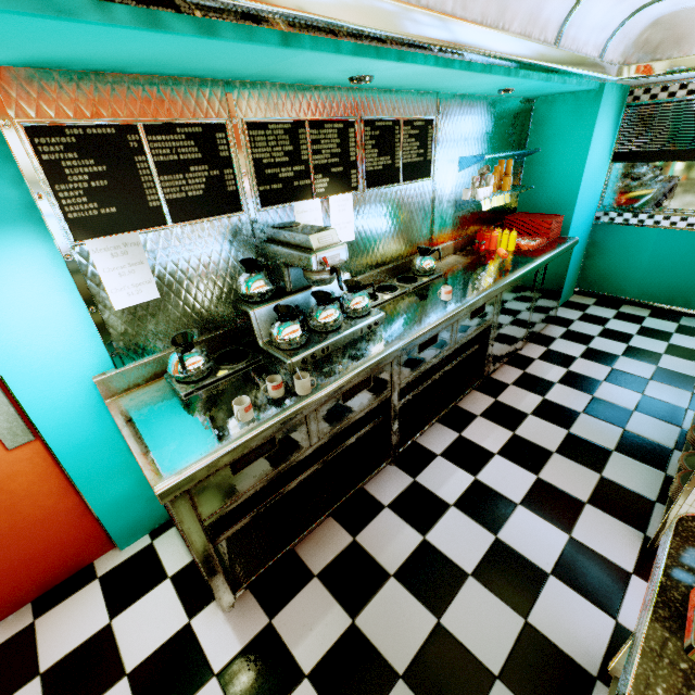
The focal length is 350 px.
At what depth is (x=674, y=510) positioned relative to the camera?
1.98 meters

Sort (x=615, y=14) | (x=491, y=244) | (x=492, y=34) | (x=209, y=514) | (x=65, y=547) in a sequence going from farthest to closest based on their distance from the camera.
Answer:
(x=491, y=244)
(x=615, y=14)
(x=65, y=547)
(x=492, y=34)
(x=209, y=514)

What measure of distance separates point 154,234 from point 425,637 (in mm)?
2612

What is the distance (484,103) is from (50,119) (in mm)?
3682

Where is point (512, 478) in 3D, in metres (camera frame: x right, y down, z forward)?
(1.27, 1.01, 2.68)

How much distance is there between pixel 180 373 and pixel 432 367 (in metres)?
2.08

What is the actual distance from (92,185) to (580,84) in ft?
14.0

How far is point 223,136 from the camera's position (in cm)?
195

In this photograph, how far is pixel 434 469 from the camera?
2.80 m

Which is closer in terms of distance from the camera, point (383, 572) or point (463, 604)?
point (463, 604)

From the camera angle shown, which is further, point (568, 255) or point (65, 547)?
point (568, 255)

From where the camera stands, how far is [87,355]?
1872 mm

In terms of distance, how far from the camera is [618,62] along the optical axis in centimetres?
327

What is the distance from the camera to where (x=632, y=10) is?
269cm

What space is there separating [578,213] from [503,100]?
5.68 ft

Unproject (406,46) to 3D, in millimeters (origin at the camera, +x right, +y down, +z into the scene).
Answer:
(272, -1385, 1597)

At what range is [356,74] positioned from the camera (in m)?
2.00

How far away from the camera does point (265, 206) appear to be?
2.26 meters

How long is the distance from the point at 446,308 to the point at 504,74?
66.5 inches

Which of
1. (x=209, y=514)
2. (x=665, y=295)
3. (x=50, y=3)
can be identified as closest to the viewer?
(x=50, y=3)

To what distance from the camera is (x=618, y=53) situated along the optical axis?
10.5 ft

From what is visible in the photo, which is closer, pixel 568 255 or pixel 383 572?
pixel 383 572

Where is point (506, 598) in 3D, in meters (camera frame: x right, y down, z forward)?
(0.91, 1.44, 1.99)
